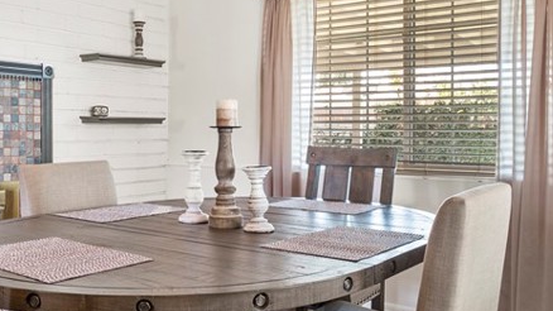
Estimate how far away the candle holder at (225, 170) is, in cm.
182.6
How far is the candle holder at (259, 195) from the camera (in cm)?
176.1
